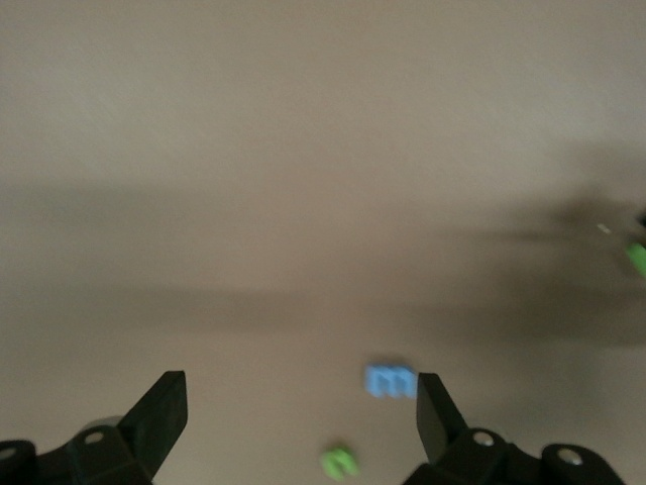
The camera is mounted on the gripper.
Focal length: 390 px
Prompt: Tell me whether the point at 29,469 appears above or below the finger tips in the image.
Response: Below.

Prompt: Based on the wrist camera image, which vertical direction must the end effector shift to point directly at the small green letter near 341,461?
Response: Down.

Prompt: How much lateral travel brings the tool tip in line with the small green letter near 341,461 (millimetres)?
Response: Right 23 mm.

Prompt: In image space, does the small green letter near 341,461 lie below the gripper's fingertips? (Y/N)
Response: Y.

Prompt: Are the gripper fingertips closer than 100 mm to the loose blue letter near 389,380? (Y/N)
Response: N.

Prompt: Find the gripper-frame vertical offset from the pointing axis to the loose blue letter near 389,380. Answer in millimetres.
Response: Down 59 mm.

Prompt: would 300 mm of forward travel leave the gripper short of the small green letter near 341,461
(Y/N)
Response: N.

